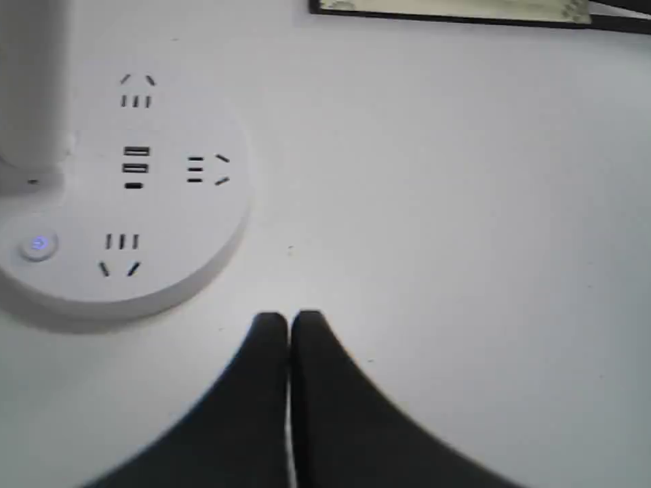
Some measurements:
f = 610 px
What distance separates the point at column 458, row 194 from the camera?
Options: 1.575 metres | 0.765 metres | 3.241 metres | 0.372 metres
0.372 metres
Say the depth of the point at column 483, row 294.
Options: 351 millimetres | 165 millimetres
351 millimetres
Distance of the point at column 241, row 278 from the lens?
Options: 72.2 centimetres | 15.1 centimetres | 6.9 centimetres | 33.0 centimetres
33.0 centimetres
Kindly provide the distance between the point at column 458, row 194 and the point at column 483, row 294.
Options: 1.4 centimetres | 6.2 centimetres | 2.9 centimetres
6.2 centimetres
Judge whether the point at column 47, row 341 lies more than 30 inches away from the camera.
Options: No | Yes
No
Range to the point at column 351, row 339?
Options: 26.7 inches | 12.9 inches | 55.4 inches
12.9 inches
